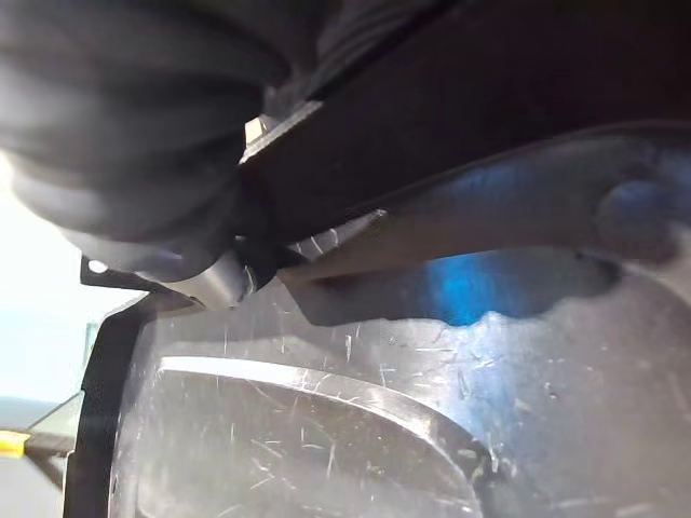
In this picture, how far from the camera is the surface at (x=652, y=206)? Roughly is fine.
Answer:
9 cm
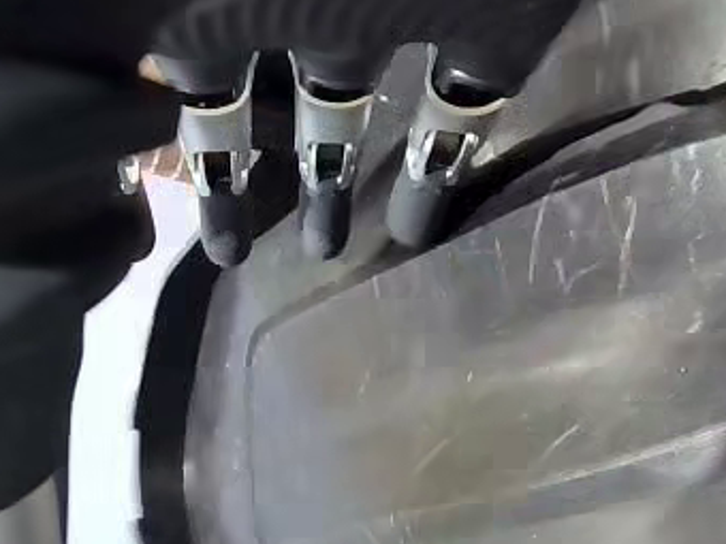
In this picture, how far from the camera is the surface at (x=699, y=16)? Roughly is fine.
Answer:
11 cm
